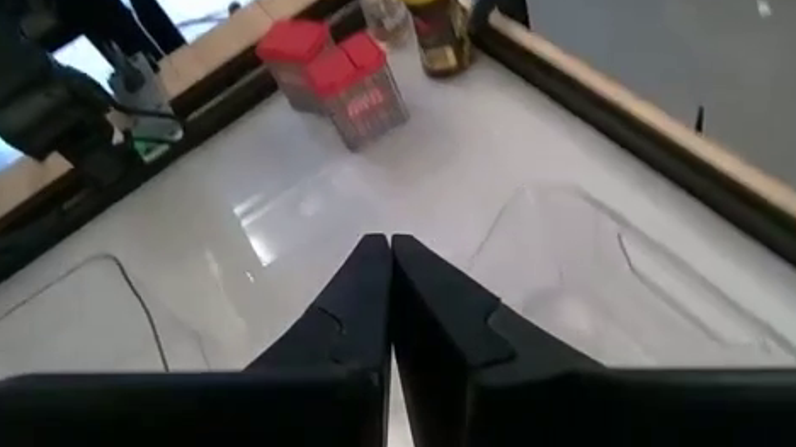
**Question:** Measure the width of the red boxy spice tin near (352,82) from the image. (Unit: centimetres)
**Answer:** 6.3

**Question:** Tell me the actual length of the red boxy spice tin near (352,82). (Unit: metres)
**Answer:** 0.089

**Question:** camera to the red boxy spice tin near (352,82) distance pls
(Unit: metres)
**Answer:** 0.455

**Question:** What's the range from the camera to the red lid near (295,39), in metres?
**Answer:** 0.503

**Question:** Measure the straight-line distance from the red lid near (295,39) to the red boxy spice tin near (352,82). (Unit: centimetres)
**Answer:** 8.4

